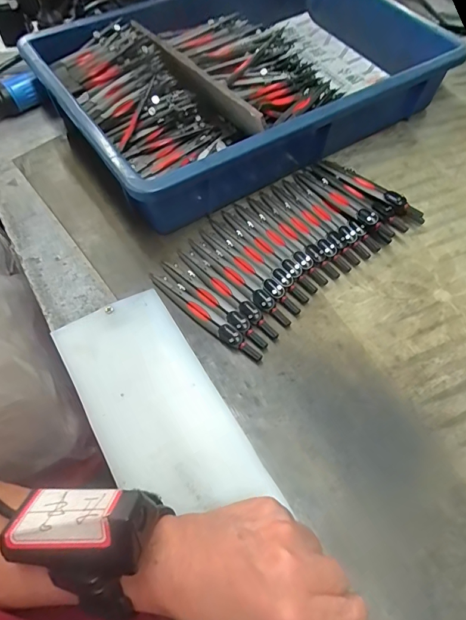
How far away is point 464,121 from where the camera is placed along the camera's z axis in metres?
0.51

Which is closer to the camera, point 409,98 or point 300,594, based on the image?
point 300,594

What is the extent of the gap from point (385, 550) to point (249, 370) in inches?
6.27

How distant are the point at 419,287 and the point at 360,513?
0.696 ft

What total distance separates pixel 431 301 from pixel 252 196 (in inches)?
8.29

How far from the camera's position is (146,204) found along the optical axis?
0.35m

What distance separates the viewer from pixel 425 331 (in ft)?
1.18

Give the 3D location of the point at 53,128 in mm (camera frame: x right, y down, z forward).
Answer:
(-209, -213, 494)

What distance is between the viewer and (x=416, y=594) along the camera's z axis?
0.26m

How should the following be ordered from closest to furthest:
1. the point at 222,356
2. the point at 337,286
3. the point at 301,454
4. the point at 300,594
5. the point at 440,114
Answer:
the point at 300,594 < the point at 301,454 < the point at 222,356 < the point at 337,286 < the point at 440,114

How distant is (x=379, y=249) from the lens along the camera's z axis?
0.40 metres

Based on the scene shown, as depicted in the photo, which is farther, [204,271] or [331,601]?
[204,271]

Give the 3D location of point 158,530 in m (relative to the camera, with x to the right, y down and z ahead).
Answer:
(-0.042, 0.127, 0.237)

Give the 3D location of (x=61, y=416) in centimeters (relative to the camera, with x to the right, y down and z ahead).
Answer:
(-15.2, 9.5, 37.4)

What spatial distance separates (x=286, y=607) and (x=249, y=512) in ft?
0.17

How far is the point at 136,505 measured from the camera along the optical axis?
0.656 ft

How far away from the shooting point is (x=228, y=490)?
0.28 metres

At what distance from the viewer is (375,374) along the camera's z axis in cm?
34.0

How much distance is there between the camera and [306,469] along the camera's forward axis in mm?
300

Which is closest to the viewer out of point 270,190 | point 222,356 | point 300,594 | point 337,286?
point 300,594

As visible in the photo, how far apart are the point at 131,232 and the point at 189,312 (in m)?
0.12

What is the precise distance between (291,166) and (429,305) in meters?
0.21

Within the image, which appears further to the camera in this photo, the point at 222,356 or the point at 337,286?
the point at 337,286
